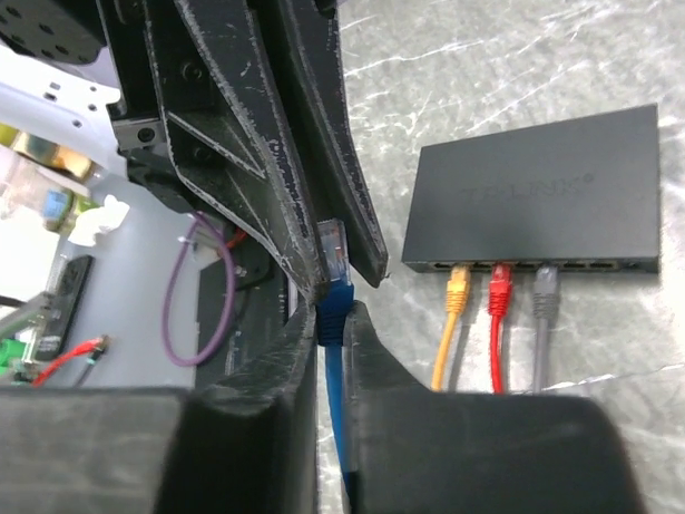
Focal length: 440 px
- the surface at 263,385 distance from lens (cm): 7.9
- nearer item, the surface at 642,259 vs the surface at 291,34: surface at 291,34
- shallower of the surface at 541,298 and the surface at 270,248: surface at 270,248
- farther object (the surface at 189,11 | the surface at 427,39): surface at 427,39
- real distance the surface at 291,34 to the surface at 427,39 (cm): 36.7
